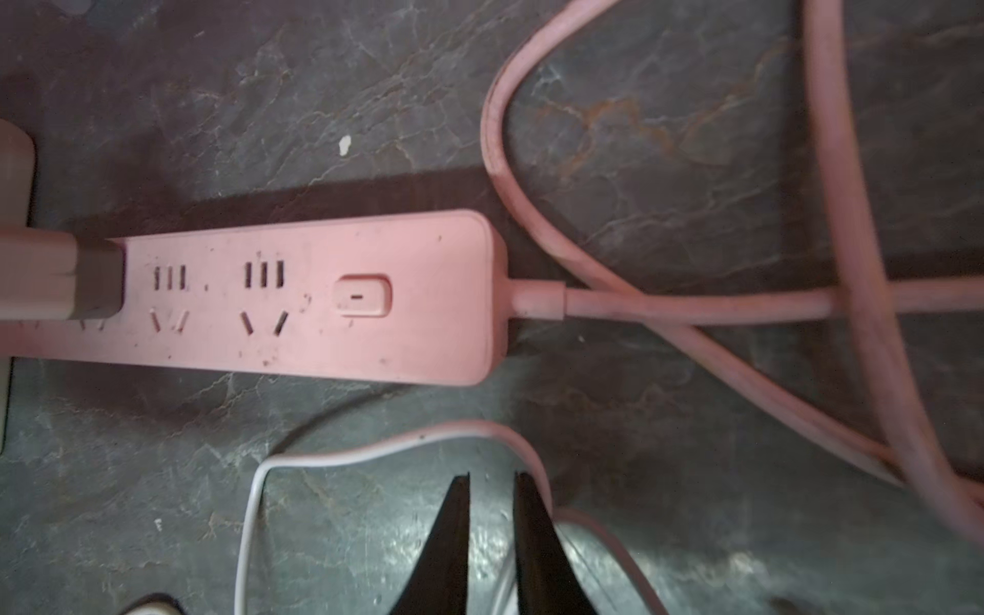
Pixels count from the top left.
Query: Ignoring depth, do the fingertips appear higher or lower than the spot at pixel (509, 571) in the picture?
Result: The fingertips are higher in the picture.
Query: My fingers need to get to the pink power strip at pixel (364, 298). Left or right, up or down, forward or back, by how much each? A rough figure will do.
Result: Move the gripper 4 centimetres left, 5 centimetres up and 2 centimetres forward.
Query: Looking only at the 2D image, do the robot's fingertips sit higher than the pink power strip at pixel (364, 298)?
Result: No.
